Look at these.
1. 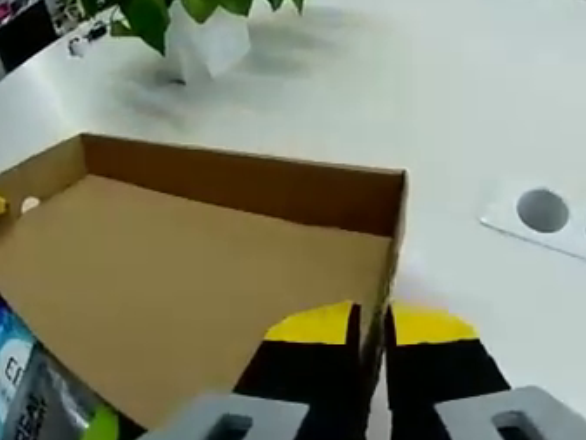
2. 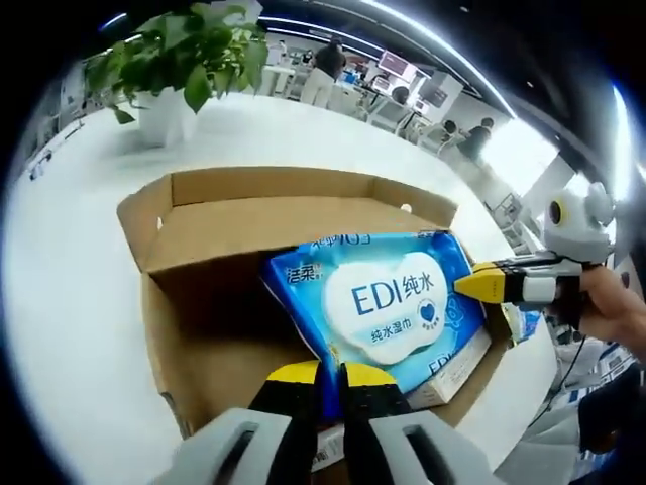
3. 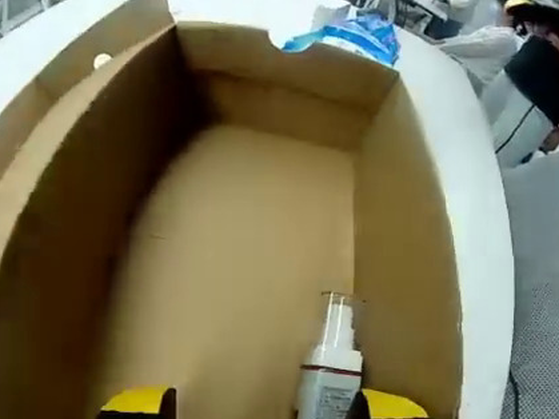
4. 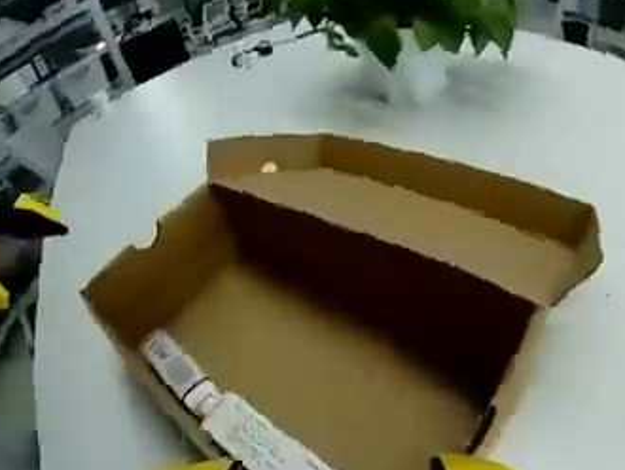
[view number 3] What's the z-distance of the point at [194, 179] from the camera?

approximately 18.8 cm

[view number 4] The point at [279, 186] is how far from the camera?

approximately 34.8 cm

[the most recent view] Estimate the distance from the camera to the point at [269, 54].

approximately 111.7 cm

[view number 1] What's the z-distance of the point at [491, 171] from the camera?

approximately 25.8 cm

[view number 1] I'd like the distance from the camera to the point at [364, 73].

approximately 39.4 cm

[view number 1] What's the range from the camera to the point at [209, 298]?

approximately 18.4 cm

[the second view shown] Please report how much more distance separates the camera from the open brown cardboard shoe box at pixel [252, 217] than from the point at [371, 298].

approximately 4.0 cm

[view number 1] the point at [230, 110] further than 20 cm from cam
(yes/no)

yes

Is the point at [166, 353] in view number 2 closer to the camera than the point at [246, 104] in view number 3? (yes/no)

yes

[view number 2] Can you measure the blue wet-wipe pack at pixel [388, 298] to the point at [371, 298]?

approximately 1.4 cm

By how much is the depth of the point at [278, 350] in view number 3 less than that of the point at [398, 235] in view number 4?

11.0 cm

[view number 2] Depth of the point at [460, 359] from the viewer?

approximately 15.2 cm

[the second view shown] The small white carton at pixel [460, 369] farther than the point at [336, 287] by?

approximately 2.3 cm

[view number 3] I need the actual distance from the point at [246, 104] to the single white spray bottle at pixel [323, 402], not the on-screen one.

approximately 19.8 cm

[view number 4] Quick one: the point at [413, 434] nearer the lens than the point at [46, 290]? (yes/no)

yes

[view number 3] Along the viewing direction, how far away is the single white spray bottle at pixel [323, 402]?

approximately 10.4 cm

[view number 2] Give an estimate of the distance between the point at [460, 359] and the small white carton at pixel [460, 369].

approximately 0.9 cm

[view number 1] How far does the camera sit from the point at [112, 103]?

approximately 51.6 cm

